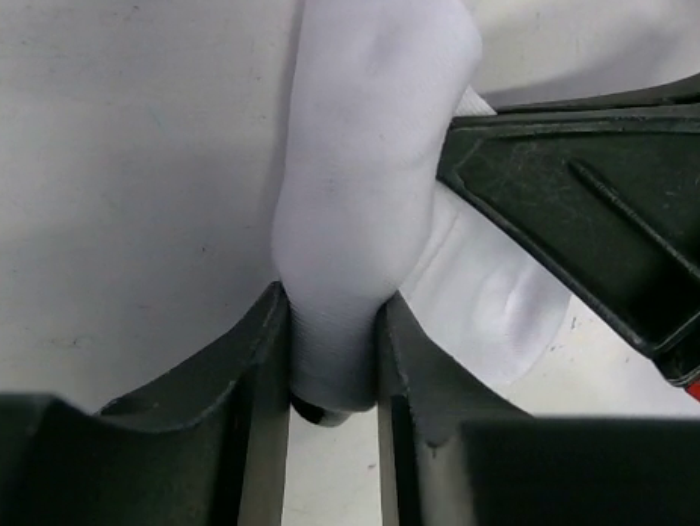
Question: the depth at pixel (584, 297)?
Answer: Approximately 15.3cm.

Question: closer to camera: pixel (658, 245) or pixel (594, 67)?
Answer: Pixel (658, 245).

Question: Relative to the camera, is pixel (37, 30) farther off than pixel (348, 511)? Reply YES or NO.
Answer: NO.

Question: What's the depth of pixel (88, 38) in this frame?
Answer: Approximately 11.1cm.

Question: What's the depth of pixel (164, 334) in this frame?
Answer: Approximately 14.6cm.

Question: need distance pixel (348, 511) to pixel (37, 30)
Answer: Approximately 18.3cm.

